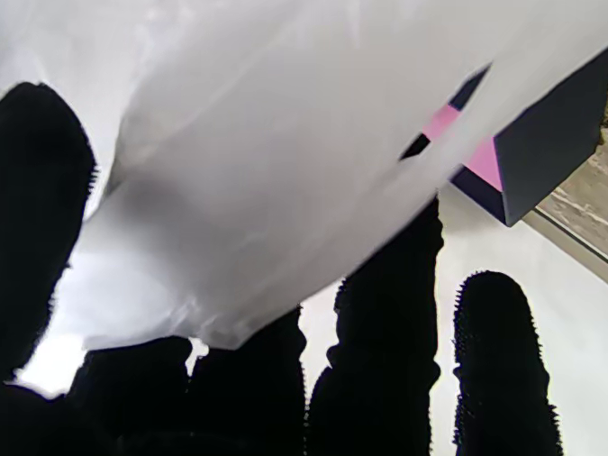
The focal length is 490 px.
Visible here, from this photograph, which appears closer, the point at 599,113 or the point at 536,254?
the point at 599,113

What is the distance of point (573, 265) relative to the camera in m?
0.578

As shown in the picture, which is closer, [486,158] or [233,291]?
[233,291]

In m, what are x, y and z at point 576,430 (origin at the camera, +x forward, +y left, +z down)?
(0.532, -0.257, 0.194)

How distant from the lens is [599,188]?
401 millimetres

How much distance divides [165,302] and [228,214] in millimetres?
27

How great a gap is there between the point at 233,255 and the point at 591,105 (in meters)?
0.250

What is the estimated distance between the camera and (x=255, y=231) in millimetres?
119

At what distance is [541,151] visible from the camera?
0.289m

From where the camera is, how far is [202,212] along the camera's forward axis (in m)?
0.113

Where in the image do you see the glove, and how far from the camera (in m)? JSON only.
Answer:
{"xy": [263, 149], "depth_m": 0.115}

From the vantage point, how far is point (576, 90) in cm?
26.3

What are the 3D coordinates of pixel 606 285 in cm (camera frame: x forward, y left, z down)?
(56.2, -30.0, 5.7)

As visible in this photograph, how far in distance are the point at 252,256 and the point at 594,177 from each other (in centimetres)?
35.0

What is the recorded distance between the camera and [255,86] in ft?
0.369

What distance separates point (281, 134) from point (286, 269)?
33 mm

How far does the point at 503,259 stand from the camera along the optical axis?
609 mm
